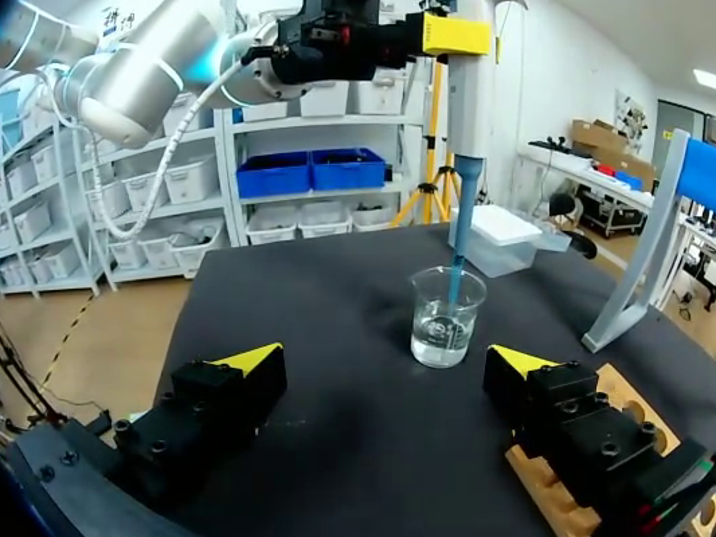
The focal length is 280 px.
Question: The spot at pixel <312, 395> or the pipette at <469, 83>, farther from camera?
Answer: spot at pixel <312, 395>

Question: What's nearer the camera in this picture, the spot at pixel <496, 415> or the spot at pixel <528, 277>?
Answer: spot at pixel <496, 415>

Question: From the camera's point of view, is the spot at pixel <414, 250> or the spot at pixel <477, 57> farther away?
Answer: spot at pixel <414, 250>

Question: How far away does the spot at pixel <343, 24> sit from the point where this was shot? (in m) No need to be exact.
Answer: 0.14

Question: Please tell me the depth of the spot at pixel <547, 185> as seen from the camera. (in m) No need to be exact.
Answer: 2.45

